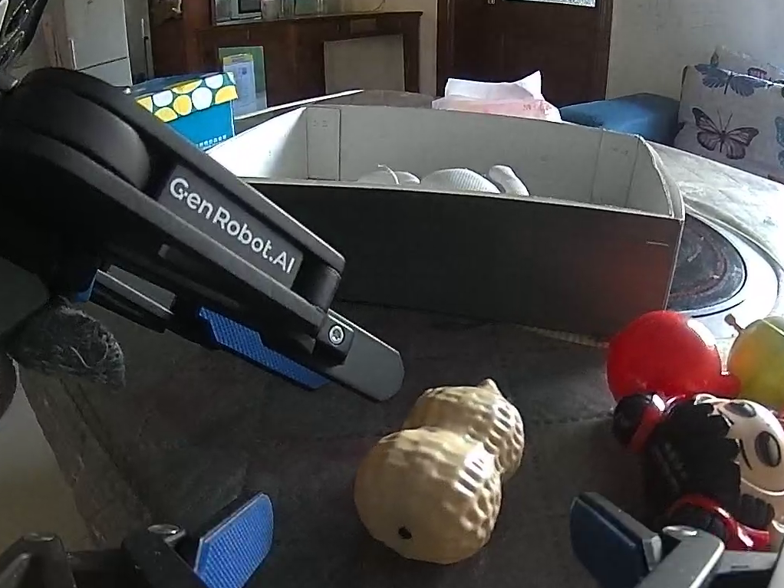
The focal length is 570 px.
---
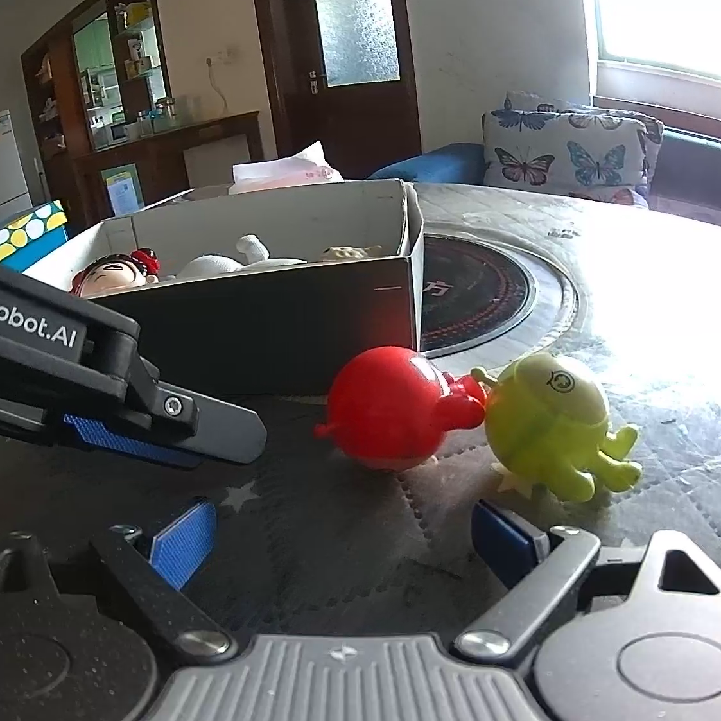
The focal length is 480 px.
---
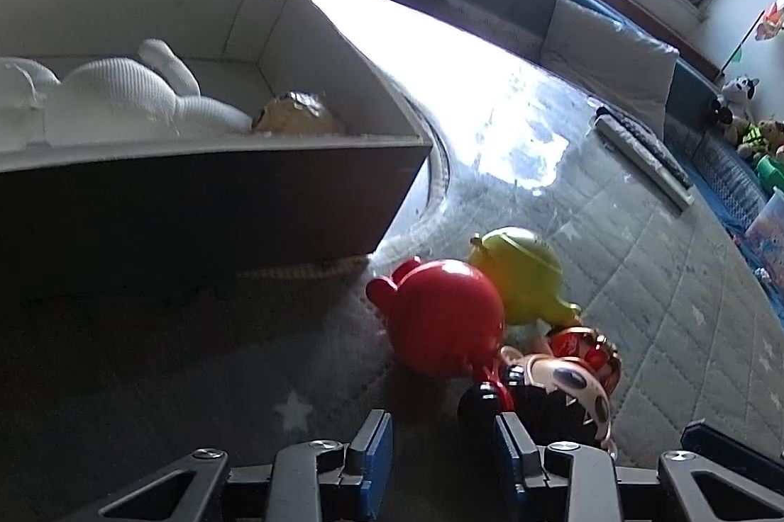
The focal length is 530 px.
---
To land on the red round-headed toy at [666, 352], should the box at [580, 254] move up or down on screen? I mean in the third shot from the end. down
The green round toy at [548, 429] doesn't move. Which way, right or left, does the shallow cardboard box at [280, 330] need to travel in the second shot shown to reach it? right
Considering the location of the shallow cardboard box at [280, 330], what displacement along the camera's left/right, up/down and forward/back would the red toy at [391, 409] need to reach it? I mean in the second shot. left 46 millimetres, then up 34 millimetres, then forward 54 millimetres
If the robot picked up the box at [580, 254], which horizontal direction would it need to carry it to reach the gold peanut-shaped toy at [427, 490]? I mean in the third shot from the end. left
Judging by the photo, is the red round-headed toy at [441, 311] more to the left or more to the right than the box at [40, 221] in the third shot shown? right
